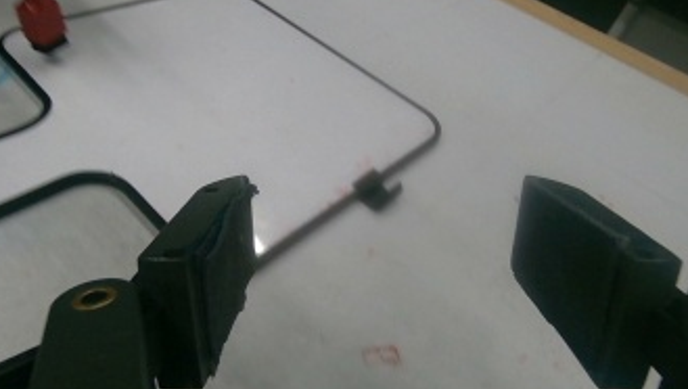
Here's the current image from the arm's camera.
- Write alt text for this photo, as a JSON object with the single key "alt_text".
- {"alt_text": "Two dark gripper fingers over a white surface, with a thin dark rod bent at a rounded corner and a small black clip on it."}
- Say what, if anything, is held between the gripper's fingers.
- Nothing
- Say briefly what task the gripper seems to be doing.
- Possibly reaching for a small part on a rod
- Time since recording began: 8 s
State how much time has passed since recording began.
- 8 s
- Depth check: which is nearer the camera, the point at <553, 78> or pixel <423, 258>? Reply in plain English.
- Closer: pixel <423, 258>
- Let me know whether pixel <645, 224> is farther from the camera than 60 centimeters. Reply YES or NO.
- NO
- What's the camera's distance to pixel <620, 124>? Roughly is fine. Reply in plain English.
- Its depth is about 31 centimeters.
